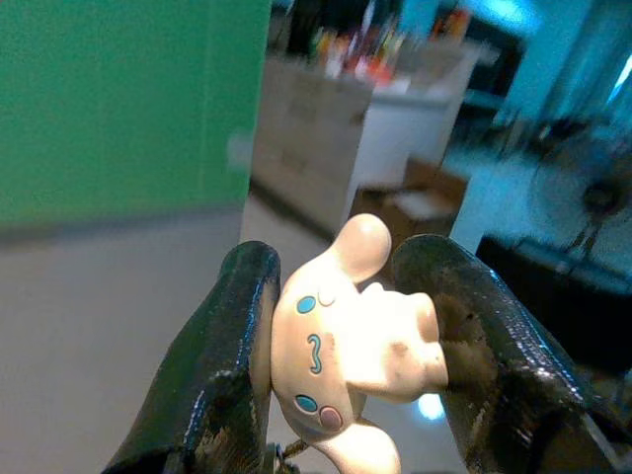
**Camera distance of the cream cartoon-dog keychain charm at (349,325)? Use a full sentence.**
The depth at the cream cartoon-dog keychain charm at (349,325) is 7.4cm.

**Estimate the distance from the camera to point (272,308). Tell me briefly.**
Point (272,308) appears at a camera distance of 7.6cm.

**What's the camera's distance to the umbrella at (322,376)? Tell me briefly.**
I can't spot any umbrella.

